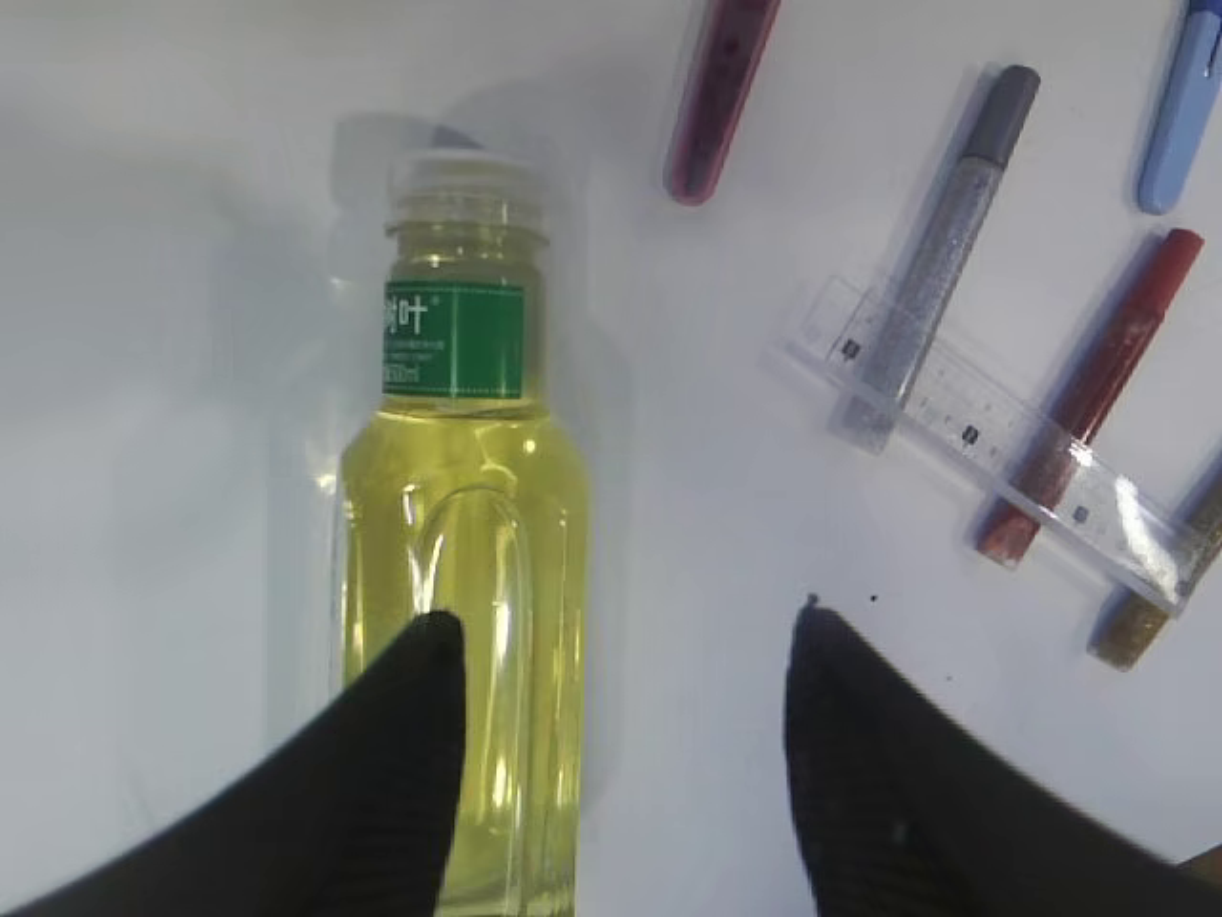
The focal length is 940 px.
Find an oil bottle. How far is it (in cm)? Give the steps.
Position in the image: (461, 575)
Endpoints: (340, 533), (587, 533)
Apparent span = 587 - 340 = 247 px
Real span ≈ 6.3 cm
Distance from the camera = focal length · real span / apparent span = 940 · 6.3 / 247 = 24.0 cm
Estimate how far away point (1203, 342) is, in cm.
33.5
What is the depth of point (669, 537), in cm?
28.9
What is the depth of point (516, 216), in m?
0.222
